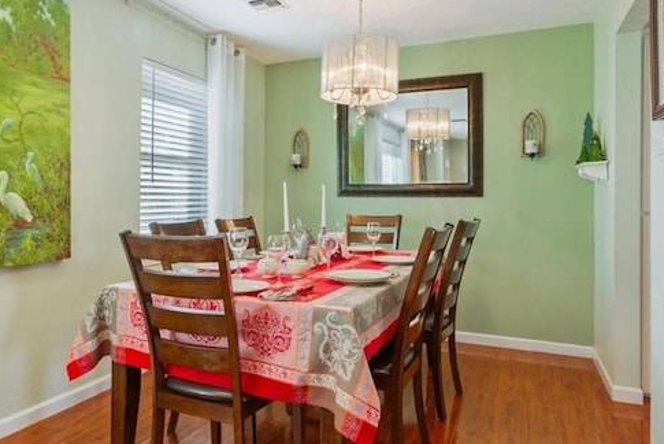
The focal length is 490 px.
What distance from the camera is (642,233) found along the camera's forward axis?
2.89 m

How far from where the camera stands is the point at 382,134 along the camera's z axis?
425 centimetres

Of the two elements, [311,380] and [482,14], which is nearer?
[311,380]

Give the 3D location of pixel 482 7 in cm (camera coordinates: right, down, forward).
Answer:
(101, -146, 334)

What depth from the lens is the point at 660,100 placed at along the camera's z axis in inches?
77.6

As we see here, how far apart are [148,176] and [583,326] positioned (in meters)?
3.31

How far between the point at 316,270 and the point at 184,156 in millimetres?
1884

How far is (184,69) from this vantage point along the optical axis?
3.55 m

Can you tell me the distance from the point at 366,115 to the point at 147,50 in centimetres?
193

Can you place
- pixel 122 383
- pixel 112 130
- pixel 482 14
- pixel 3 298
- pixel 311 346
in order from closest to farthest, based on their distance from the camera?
pixel 311 346
pixel 122 383
pixel 3 298
pixel 112 130
pixel 482 14

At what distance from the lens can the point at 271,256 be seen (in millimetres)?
2311

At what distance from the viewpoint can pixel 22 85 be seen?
226 cm

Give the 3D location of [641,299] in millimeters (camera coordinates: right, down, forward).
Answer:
(1709, 423, 2907)

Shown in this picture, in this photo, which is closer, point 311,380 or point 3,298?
point 311,380

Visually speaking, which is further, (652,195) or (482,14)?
(482,14)

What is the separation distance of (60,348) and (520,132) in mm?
3481

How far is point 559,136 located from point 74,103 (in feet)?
11.0

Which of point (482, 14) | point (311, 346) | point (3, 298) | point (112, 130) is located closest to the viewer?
point (311, 346)

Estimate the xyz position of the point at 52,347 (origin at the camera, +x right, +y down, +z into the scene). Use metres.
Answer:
(-1.49, 0.67, 2.53)

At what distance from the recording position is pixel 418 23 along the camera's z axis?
3.62m

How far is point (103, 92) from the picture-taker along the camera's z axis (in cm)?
280

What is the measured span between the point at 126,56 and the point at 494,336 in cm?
337

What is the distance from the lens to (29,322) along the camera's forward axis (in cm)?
239
